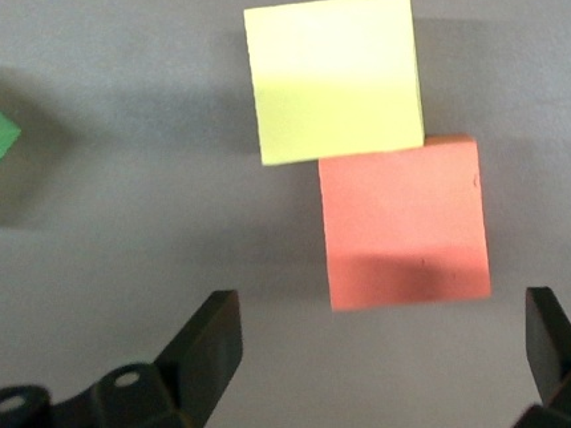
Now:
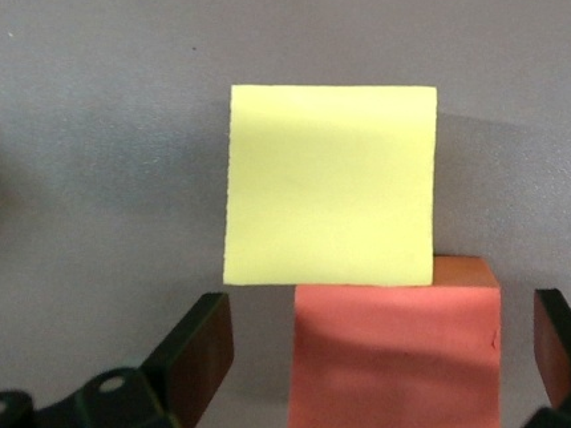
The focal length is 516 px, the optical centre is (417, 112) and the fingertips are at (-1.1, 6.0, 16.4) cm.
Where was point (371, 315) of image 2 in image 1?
[379, 174]
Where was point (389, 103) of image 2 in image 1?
[372, 7]
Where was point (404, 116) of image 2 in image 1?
[386, 15]
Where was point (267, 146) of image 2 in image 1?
[278, 53]
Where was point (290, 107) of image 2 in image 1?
[292, 20]
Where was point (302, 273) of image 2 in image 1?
[321, 149]
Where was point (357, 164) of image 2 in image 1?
[352, 58]
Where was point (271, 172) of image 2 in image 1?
[285, 73]
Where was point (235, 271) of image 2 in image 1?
[270, 154]
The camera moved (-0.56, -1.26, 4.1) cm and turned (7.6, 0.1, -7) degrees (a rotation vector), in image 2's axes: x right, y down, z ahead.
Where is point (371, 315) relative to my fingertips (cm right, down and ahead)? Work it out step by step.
Same point in image 1: (379, 174)
Lens distortion: small
With the camera's turn undone = (379, 174) rotated by (-7.6, -0.1, 7) degrees = (365, 239)
Shift in y = 239 - 315 = -76 px
Pixels from centre = 239 - 112 = 127 px
Depth = (focal length * move down - pixels from centre * move ahead) / shift = (516 * (-1.26) - 127 * 4.1) / (-76) = (-650.16 - 520.7) / (-76) = -1170.86 / (-76) = 15.4 cm
Right of the camera = (x - centre x) * depth / focal length = (371 - 417) * 15.4 / 516 = -1.4 cm
Down from the camera = (y - centre y) * depth / focal length = (315 - 112) * 15.4 / 516 = 6.1 cm
Offset = (right, down, depth) - fingertips = (-1.4, 6.1, 15.4) - (-1.1, 6.0, 16.4) = (-0.3, 0.1, -1.0) cm
Between the fingers? yes
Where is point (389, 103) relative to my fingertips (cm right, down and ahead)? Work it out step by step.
Same point in image 1: (372, 7)
Lens distortion: small
With the camera's turn undone = (372, 7) rotated by (-7.6, -0.1, 7) degrees = (381, 72)
Shift in y = 72 - 103 = -31 px
Pixels from centre = 72 - 112 = -40 px
Depth = (focal length * move down - pixels from centre * move ahead) / shift = (516 * (-1.26) - (-40) * 4.1) / (-31) = (-650.16 - (-164)) / (-31) = -486.16 / (-31) = 15.7 cm
Right of the camera = (x - centre x) * depth / focal length = (389 - 417) * 15.7 / 516 = -0.9 cm
Down from the camera = (y - centre y) * depth / focal length = (103 - 112) * 15.7 / 516 = -0.3 cm
Offset = (right, down, depth) - fingertips = (-0.9, -0.3, 15.7) - (-1.1, 6.0, 16.4) = (0.2, -6.3, -0.7) cm
Between the fingers? no
